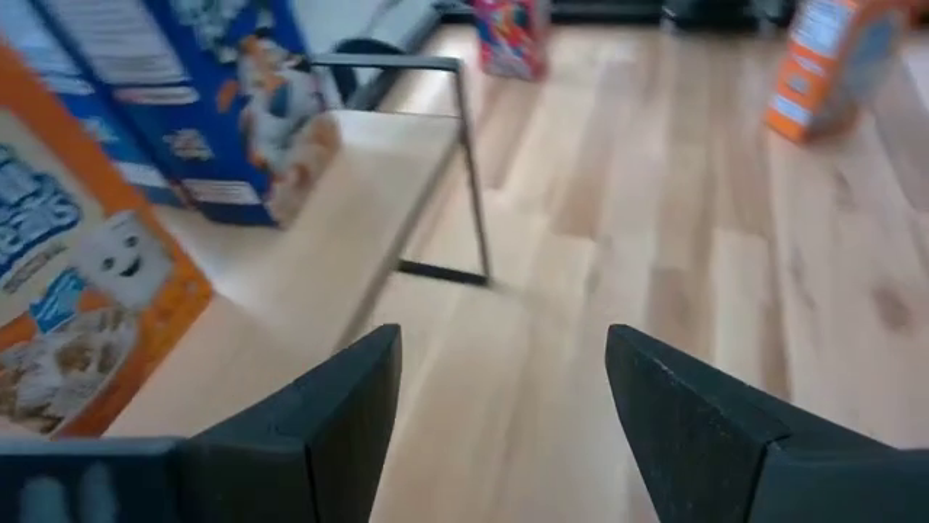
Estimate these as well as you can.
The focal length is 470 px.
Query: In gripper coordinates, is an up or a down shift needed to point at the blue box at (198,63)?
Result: Move the gripper up.
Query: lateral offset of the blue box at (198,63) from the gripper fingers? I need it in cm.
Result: It's 10.3 centimeters to the left.
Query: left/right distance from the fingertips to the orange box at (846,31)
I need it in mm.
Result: Looks like 272 millimeters to the right.
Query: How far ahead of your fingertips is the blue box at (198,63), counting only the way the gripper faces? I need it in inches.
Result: It's 3.0 inches.
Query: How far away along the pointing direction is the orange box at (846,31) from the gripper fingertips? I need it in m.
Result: About 0.291 meters.
